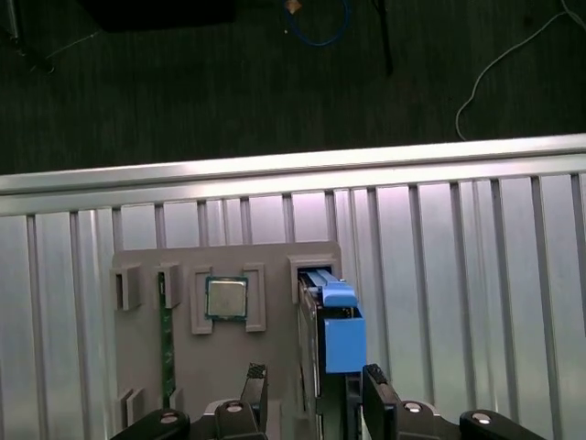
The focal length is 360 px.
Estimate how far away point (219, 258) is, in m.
0.325
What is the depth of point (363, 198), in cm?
33.8
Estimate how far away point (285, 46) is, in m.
1.171
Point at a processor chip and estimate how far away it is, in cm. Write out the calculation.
Location: (224, 292)
Opposite edges: (226, 278), (226, 319)
Apparent span = 319 - 278 = 41 px
Actual span ~ 3.6 cm
Distance = focal length * actual span / apparent span = 360 * 3.6 / 41 = 31.6 cm
